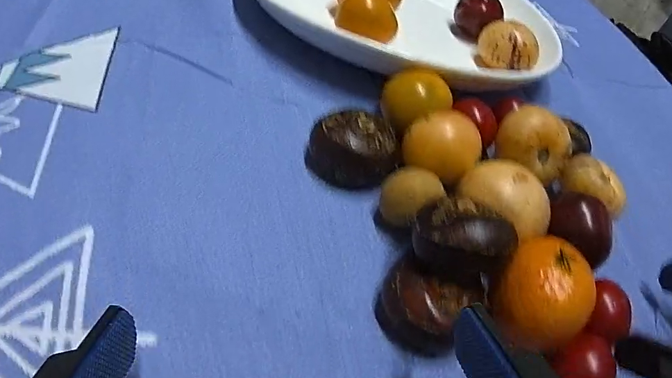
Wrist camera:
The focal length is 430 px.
Which would be the incorrect pick if the instruction was 'take the one on the right in this view', the dark brown fruit @ (354, 147) or the orange @ (546, 284)?
Answer: The dark brown fruit.
Sliding the orange @ (546, 284) straight sideways in the image until it meets the dark brown fruit @ (354, 147), which direction would it travel: left or right?
Answer: Left.
